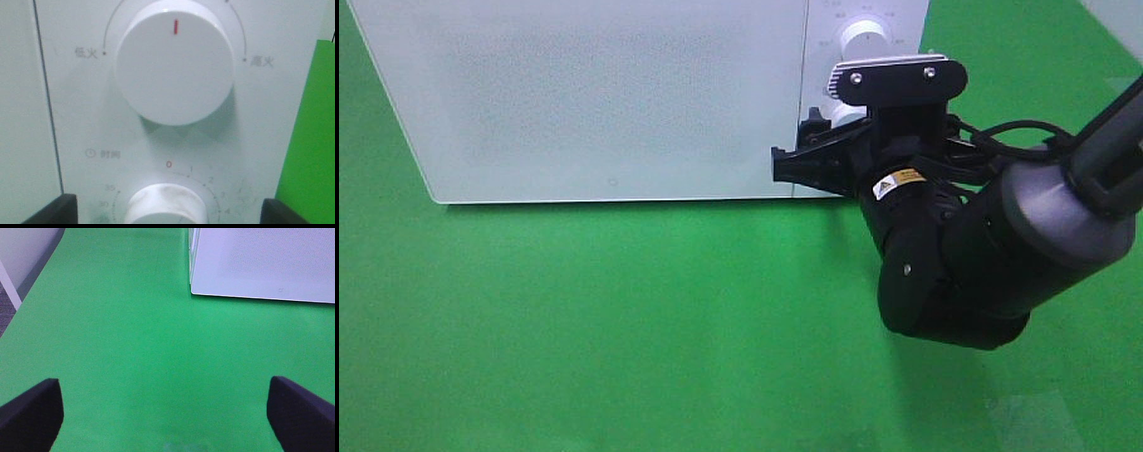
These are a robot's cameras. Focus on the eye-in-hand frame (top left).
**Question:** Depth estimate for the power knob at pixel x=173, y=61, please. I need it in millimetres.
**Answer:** Maybe 92 millimetres.

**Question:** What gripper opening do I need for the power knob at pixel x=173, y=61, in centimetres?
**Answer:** I'd put it at 3.4 centimetres.

